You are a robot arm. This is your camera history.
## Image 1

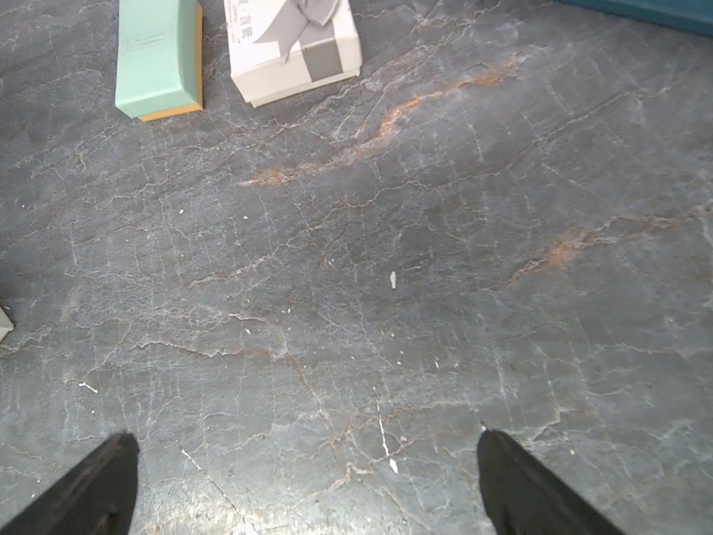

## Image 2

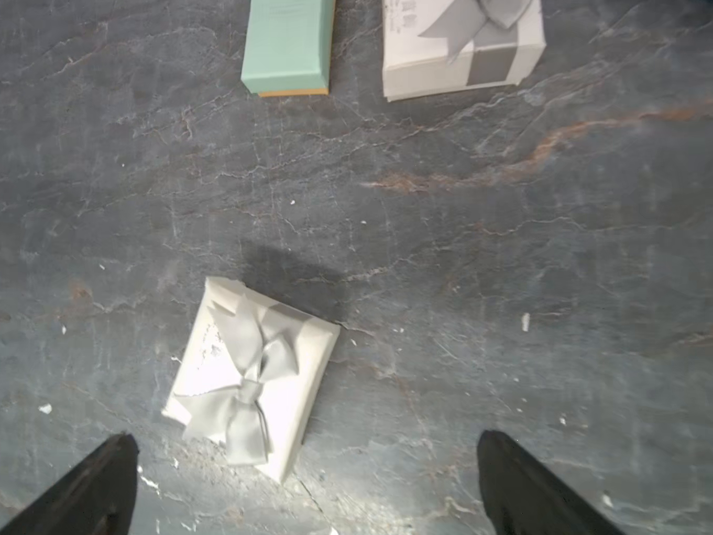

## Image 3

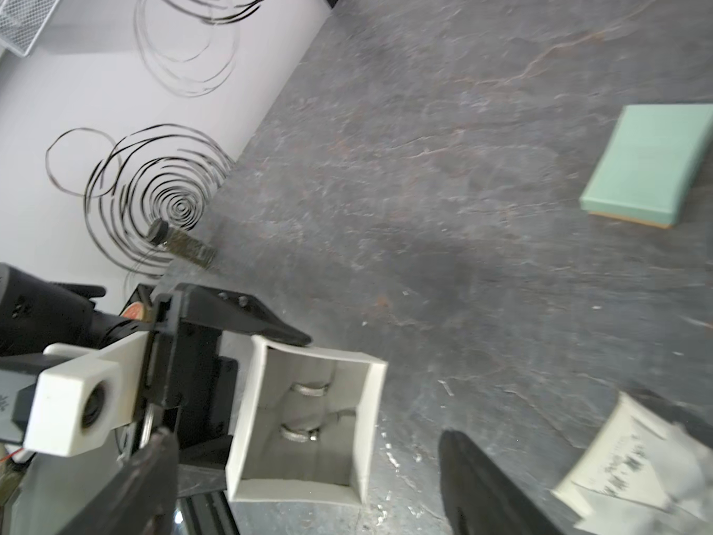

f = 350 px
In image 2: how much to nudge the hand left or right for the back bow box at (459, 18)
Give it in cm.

right by 7.1

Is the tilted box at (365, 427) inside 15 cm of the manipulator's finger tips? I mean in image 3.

Yes

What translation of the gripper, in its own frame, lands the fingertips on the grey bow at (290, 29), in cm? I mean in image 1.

left by 1.3; up by 10.3; forward by 16.1

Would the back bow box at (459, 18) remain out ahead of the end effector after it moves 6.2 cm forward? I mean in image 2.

Yes

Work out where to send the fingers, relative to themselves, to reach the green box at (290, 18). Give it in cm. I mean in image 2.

left by 1.4; up by 10.9; forward by 17.6

